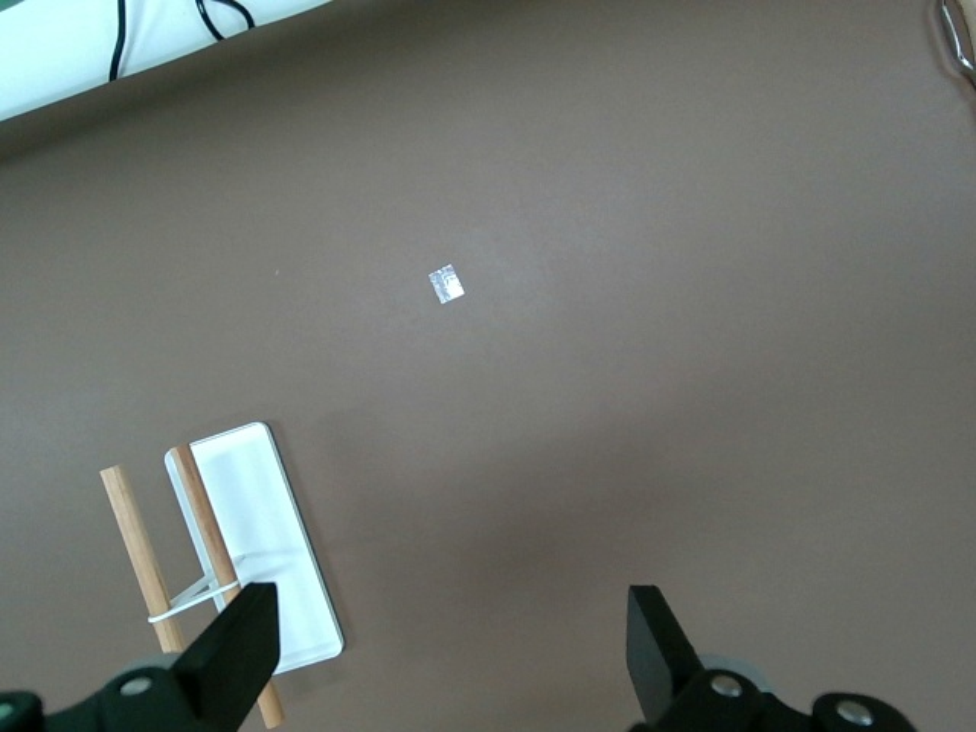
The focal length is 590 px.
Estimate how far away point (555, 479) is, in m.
0.563
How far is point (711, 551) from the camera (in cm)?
55.8
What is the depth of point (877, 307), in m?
0.542
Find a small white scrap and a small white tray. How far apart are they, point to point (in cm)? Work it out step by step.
Small white scrap: at (446, 281), depth ≈ 56.0 cm
Small white tray: at (241, 471), depth ≈ 57.3 cm
Gap across the image ≈ 27.1 cm
Depth gap = 57.3 - 56.0 = 1.3 cm
Total distance = √(gap across the image² + depth gap²) = √(27.1² + 1.3²) = 27.1 cm
